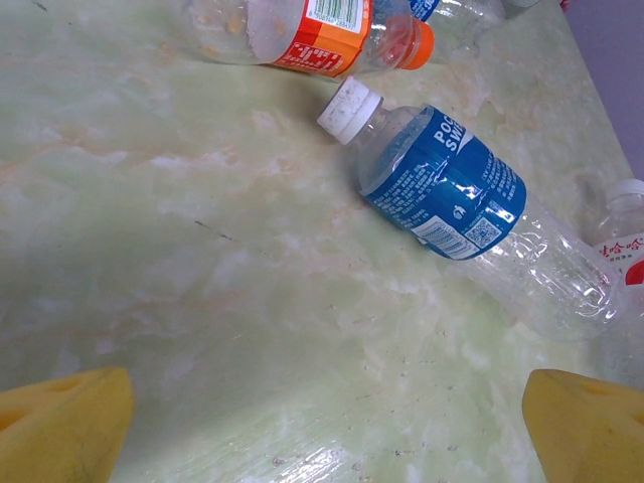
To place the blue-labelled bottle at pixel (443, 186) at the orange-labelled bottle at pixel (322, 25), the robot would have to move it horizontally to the left in the image.
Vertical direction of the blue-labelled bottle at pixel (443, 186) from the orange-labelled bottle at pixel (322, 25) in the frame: down
